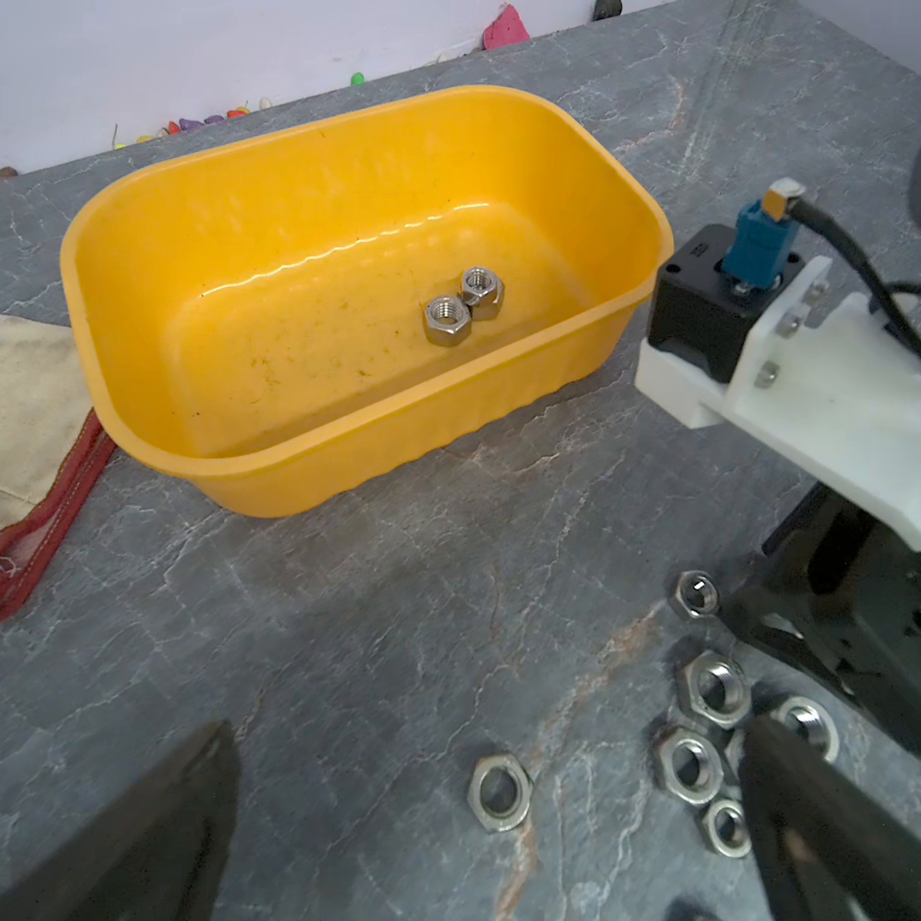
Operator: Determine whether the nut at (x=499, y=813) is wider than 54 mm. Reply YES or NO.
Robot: NO
